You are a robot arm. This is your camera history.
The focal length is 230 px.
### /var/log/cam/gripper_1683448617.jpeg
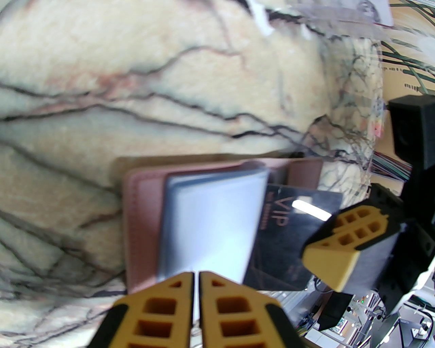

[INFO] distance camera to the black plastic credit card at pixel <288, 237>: 13.0 centimeters.
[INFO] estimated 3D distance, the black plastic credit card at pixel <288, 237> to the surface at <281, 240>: 0.5 centimeters.
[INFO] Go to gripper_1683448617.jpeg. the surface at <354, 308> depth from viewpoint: 83.6 centimeters.
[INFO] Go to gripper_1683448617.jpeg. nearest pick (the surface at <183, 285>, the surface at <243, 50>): The surface at <183, 285>.
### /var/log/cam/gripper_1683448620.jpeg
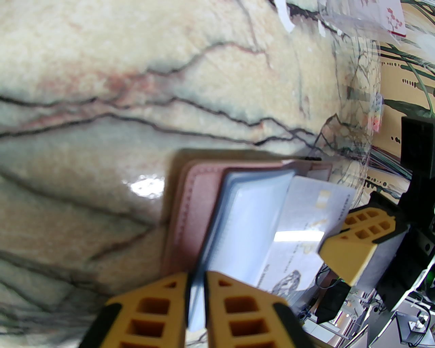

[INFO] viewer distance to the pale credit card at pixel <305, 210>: 11.8 centimeters.
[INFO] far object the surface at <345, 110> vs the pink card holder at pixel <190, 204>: The surface at <345, 110>.
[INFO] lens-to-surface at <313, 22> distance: 10.7 centimeters.
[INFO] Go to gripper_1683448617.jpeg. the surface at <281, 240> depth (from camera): 13.1 centimeters.
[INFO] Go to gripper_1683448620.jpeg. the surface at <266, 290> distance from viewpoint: 13.9 centimeters.
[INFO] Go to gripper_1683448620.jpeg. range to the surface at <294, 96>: 11.0 centimeters.
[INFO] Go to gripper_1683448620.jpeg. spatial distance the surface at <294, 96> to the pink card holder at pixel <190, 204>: 8.2 centimeters.
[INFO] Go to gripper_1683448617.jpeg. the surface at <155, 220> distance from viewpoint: 8.7 centimeters.
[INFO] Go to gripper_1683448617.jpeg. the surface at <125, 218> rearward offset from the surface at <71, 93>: 2.0 centimeters.
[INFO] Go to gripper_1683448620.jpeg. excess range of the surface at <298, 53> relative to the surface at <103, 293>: 3.4 centimeters.
